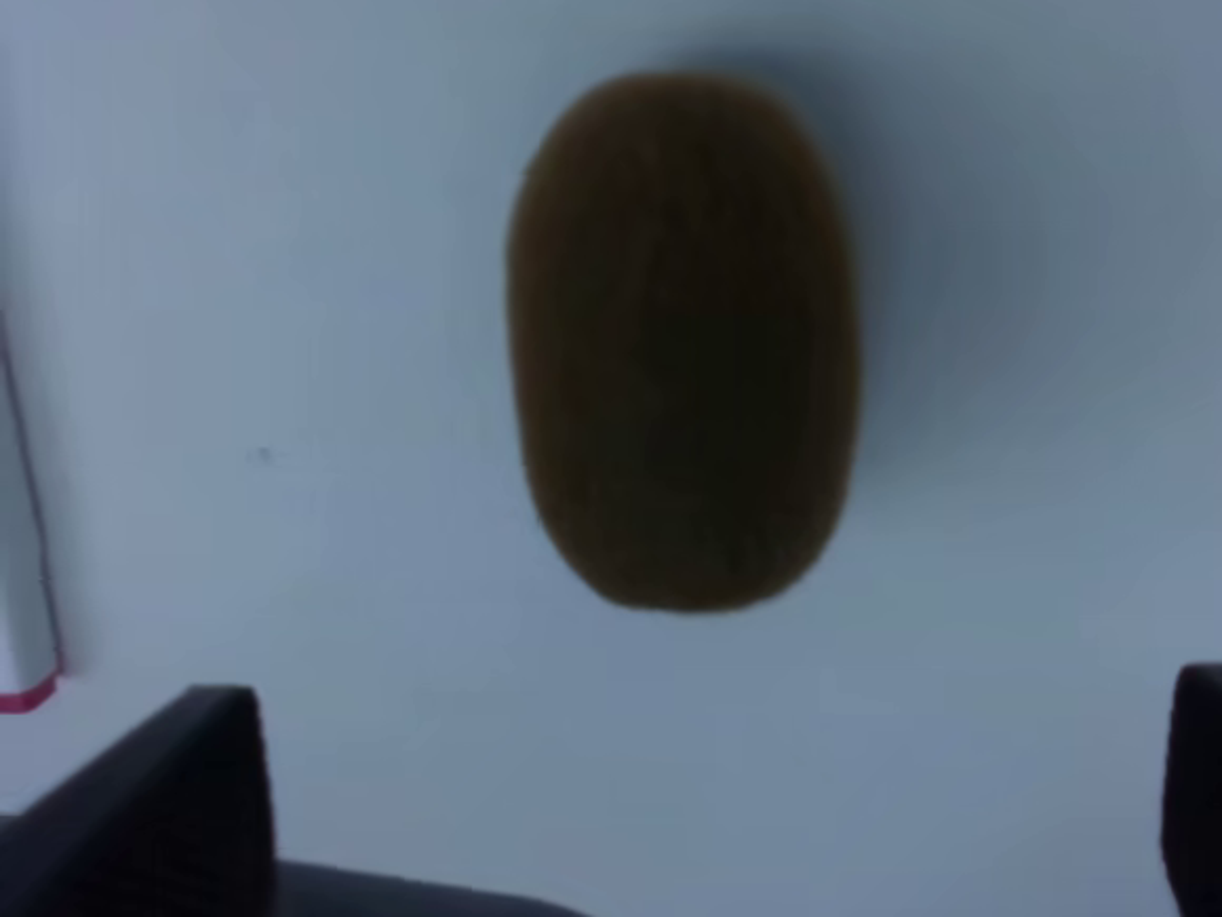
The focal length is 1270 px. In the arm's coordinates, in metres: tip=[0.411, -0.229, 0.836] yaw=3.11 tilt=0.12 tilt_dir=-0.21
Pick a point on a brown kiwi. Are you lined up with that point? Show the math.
Brown kiwi: at (685, 338)
Going straight down, the gripper lands at: (756, 465)
Error right in the picture ≈ -0.011 m
Error up in the picture ≈ 0.018 m
Picture right, in the arm's axes = (cos(yaw), sin(yaw)) = (cos(3.11), sin(3.11)) = (-1.000, 0.032)
Picture up, in the arm's axes = (-sin(yaw), cos(yaw)) = (-0.032, -1.000)
Move = error right × picture right + error up × picture up = -0.011 × (-1.000, 0.032) + 0.018 × (-0.032, -1.000) = (0.010, -0.018) m
Target = tip + move = (0.411, -0.229) + (0.010, -0.018) = (0.421, -0.247) m
Length of the move = √(0.010² + (-0.018)²) = 0.021 m
Lined up (within 0.02 m)? 0.021 ≥ 0.02, so no
